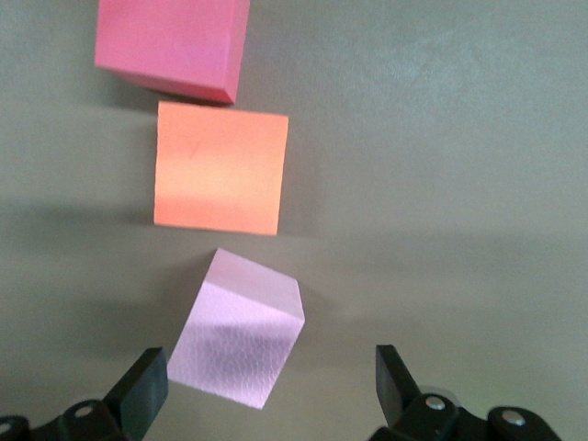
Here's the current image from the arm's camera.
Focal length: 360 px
the deeper pink block seen at 172,47 horizontal offset from tool tip: Left 4.5 cm
the light pink block seen at 236,329 horizontal offset from tool tip: Left 2.1 cm
the orange block seen at 220,168 horizontal offset from tool tip: Left 2.6 cm
approach-axis distance from the gripper tips to the deeper pink block seen at 172,47: 1.3 cm
